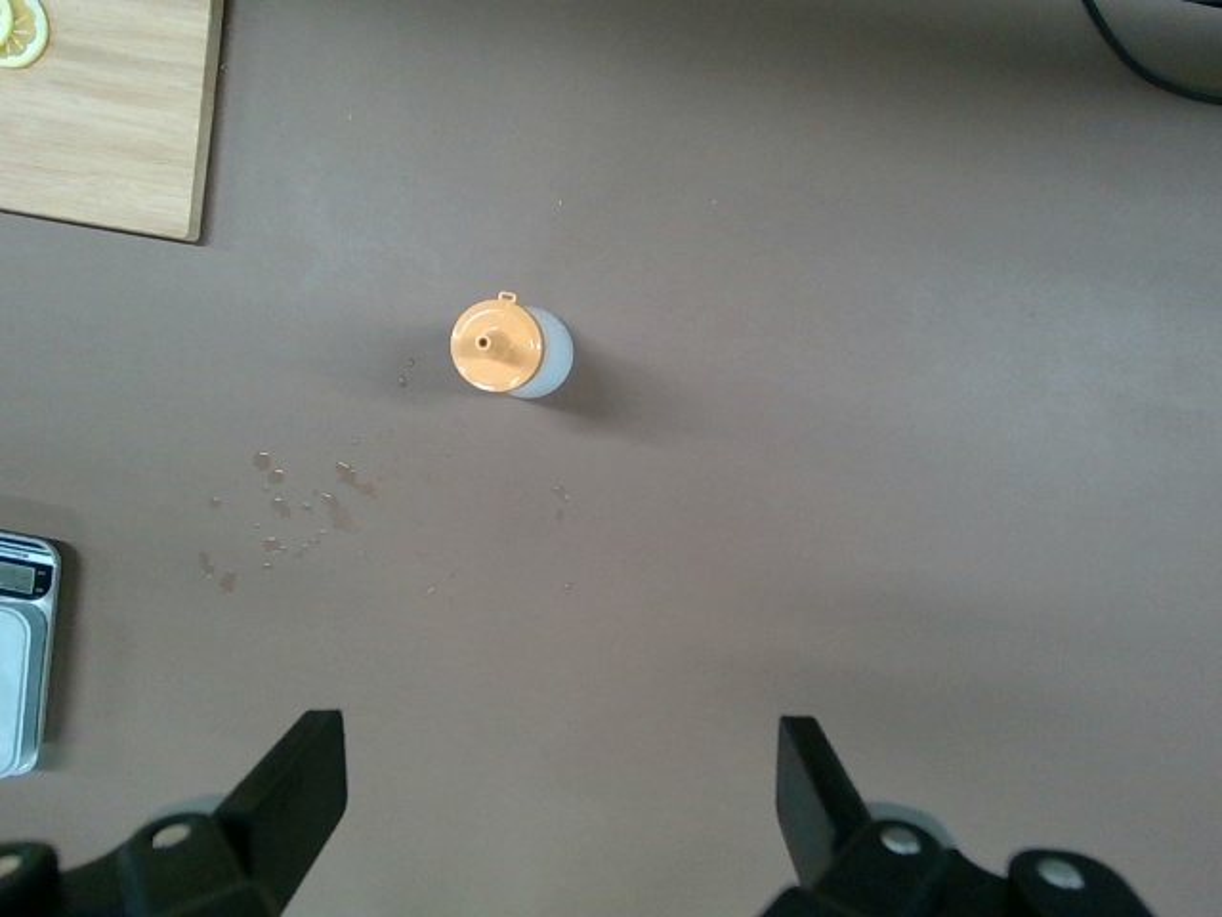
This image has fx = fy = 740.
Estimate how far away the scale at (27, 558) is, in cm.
62.1
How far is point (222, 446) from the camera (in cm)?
59.9
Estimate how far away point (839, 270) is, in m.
0.573
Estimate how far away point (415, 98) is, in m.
0.565
